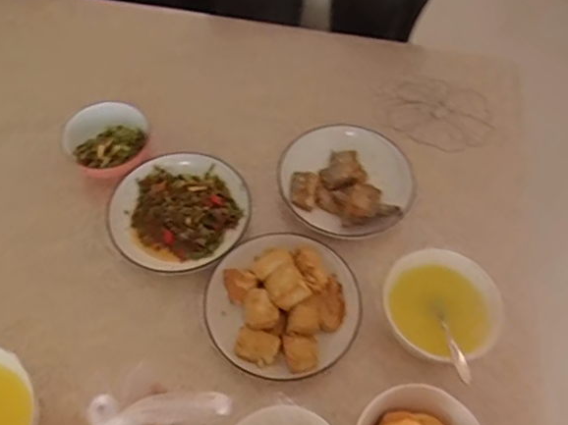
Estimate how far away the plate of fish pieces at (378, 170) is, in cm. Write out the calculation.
Edge pixels: (277, 182), (415, 182)
Real size ≈ 18.6 cm
Size in the image = 415 - 277 = 138 px
Focal length ≈ 560 px
Distance = focal length · real size / size in the image = 560 · 18.6 / 138 = 75.5 cm
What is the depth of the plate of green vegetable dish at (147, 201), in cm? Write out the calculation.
Edge pixels: (106, 212), (250, 212)
Real size ≈ 18.5 cm
Size in the image = 250 - 106 = 144 px
Distance = focal length · real size / size in the image = 560 · 18.5 / 144 = 71.9 cm
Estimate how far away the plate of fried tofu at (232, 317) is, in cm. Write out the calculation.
Edge pixels: (203, 306), (361, 306)
Real size ≈ 18.1 cm
Size in the image = 361 - 203 = 158 px
Distance = focal length · real size / size in the image = 560 · 18.1 / 158 = 64.2 cm
